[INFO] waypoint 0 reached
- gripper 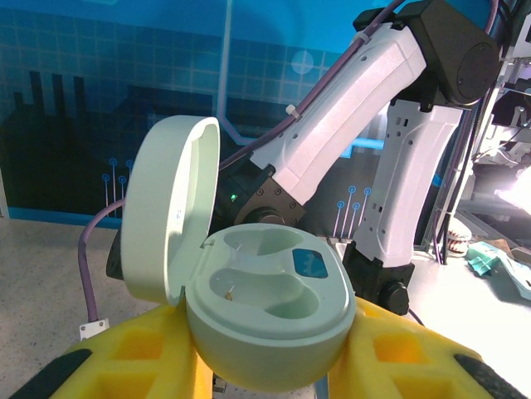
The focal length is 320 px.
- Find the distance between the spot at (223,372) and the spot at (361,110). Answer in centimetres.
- About 28.0 cm.
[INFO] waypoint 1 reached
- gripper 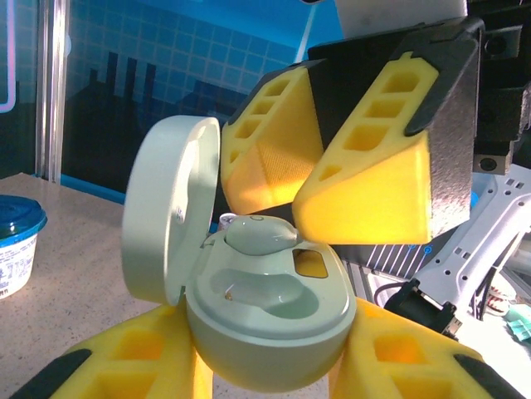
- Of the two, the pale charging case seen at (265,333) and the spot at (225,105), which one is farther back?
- The spot at (225,105).
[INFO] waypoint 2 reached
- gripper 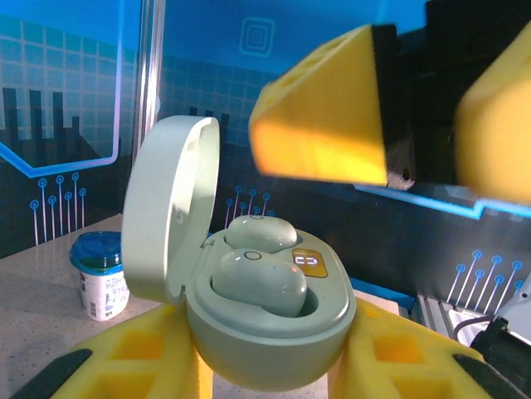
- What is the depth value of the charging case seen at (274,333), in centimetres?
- About 6.0 cm.
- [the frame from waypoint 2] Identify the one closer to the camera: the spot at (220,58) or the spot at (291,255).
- The spot at (291,255).
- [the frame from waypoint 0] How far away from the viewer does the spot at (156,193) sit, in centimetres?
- About 6.3 cm.
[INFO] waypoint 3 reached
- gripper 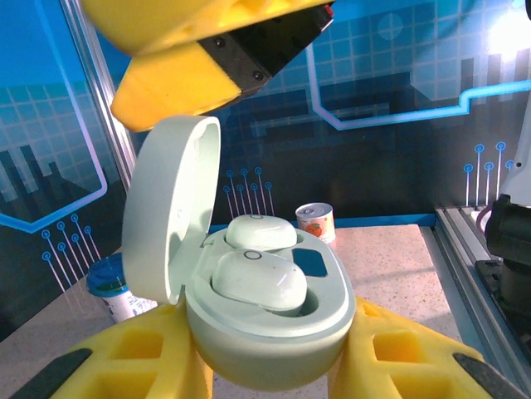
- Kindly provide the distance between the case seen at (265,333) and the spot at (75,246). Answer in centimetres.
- About 76.3 cm.
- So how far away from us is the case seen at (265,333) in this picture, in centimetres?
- About 6.0 cm.
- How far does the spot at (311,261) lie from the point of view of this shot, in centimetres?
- About 8.6 cm.
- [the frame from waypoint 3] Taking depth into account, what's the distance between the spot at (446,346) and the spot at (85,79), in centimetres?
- About 87.8 cm.
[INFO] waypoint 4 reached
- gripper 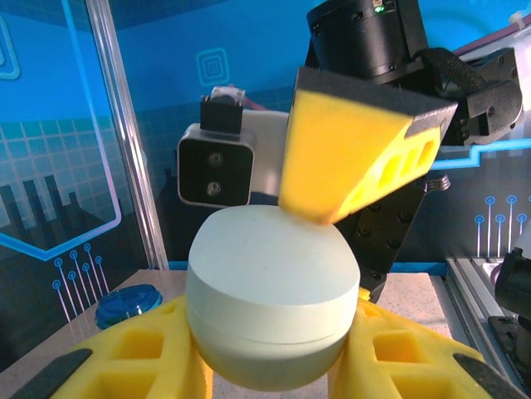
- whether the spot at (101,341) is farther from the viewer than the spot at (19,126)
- No.
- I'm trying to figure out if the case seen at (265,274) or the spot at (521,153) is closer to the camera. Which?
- The case seen at (265,274).
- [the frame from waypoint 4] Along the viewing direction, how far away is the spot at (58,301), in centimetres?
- About 64.2 cm.
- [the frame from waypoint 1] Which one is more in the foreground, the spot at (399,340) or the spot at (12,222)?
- The spot at (399,340).
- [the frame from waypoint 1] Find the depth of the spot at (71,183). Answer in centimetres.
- About 77.5 cm.
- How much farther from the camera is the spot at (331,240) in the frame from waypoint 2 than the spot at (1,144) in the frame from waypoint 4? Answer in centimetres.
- 18.9 cm.
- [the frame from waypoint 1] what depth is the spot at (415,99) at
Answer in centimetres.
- About 8.7 cm.
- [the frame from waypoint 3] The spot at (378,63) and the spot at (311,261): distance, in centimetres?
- About 63.8 cm.
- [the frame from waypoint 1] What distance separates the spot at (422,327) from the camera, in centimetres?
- About 7.2 cm.
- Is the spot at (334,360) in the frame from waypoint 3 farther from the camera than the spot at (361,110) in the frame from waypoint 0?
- No.
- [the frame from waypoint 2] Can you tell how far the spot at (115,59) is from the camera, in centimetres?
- About 70.0 cm.
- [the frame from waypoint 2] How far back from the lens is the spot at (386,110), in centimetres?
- About 11.8 cm.
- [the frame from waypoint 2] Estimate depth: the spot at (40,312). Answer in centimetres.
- About 46.9 cm.
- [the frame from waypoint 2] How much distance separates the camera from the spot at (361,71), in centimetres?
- About 10.8 cm.
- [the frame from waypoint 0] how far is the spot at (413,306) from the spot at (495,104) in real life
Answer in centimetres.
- About 42.7 cm.
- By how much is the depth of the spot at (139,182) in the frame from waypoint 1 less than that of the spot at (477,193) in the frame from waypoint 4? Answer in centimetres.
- 57.5 cm.
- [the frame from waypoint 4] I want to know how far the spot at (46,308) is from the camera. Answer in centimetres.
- About 61.5 cm.
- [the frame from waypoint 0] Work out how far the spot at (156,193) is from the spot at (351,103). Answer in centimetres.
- About 26.5 cm.
